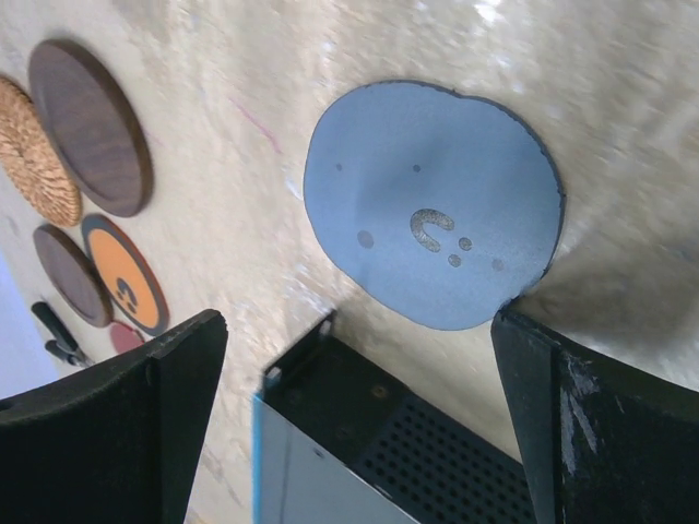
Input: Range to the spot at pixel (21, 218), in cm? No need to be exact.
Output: Measured from the camera, the spot at pixel (21, 218) is 40 centimeters away.
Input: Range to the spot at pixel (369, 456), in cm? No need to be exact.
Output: Measured from the camera, the spot at pixel (369, 456) is 17 centimeters away.
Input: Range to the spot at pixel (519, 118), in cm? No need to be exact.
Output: Measured from the camera, the spot at pixel (519, 118) is 12 centimeters away.
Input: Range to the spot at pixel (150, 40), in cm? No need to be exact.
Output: Measured from the camera, the spot at pixel (150, 40) is 19 centimeters away.
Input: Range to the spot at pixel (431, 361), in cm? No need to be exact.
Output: Measured from the camera, the spot at pixel (431, 361) is 18 centimeters away.
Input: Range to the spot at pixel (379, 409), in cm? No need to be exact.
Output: Measured from the camera, the spot at pixel (379, 409) is 19 centimeters away.
